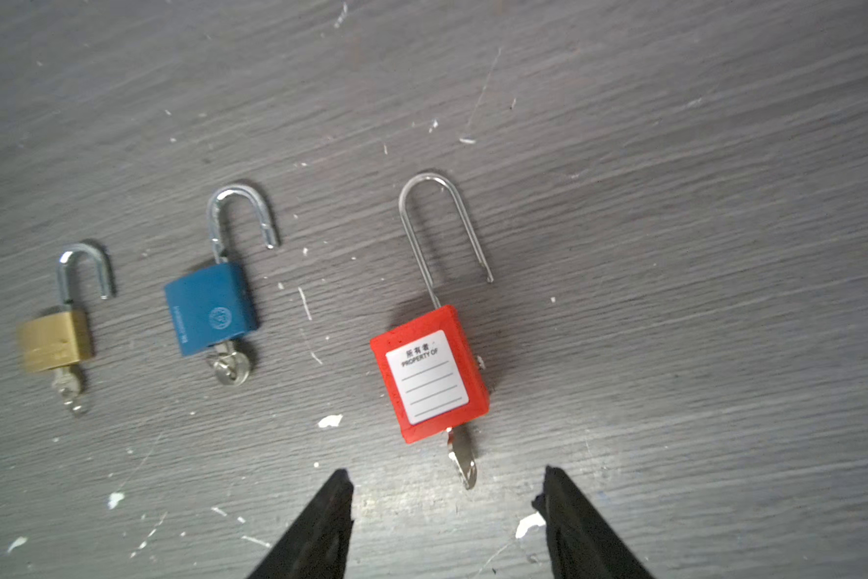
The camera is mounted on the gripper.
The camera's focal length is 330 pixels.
to get to the blue padlock at pixel (207,299), which way does the gripper go and how far on each axis
left: 4.6 in / up: 0.6 in / forward: 3.3 in

How far forward of the tool tip is the white label at pixel (426,374), along the tool axis?
about 2.0 in

How big is the sideways gap from the hand to the white label at pixel (426,374), and which way?
left: 0.3 in

